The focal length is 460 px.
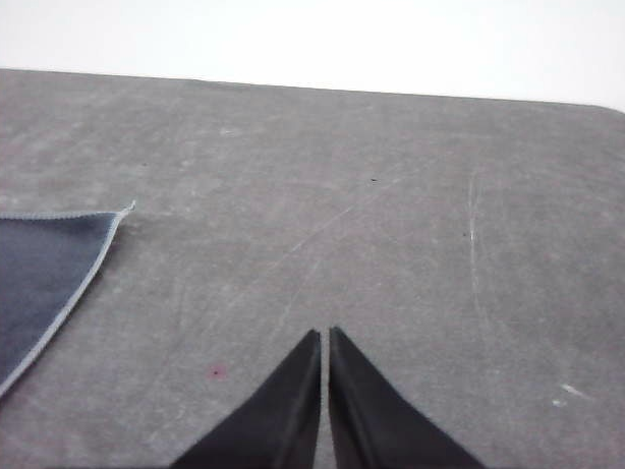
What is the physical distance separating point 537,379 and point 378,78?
539 millimetres

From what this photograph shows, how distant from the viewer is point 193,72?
0.706m

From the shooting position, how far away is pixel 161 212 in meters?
0.387

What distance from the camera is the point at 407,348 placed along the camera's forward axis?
271mm

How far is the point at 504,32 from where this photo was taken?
0.643m

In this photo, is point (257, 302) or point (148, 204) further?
point (148, 204)

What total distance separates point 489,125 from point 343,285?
0.383 meters

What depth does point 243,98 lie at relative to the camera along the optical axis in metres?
0.642

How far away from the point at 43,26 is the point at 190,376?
2.181 feet

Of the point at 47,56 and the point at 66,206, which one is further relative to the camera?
the point at 47,56

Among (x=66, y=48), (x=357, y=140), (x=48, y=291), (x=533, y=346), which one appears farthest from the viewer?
(x=66, y=48)

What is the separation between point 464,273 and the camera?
0.331 meters

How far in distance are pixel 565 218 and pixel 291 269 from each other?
0.250 meters

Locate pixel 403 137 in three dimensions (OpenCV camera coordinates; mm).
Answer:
(108, -115, 544)

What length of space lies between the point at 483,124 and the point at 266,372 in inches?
18.55

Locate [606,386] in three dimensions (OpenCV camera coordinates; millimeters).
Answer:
(163, 84, 252)

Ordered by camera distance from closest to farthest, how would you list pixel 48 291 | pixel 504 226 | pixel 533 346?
pixel 533 346 < pixel 48 291 < pixel 504 226

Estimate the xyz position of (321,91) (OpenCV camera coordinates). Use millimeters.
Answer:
(13, -213, 684)

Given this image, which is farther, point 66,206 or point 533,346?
point 66,206

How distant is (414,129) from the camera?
22.37 inches

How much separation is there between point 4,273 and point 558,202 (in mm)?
450

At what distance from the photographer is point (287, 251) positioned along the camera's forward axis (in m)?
0.346

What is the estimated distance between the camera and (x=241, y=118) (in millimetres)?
576
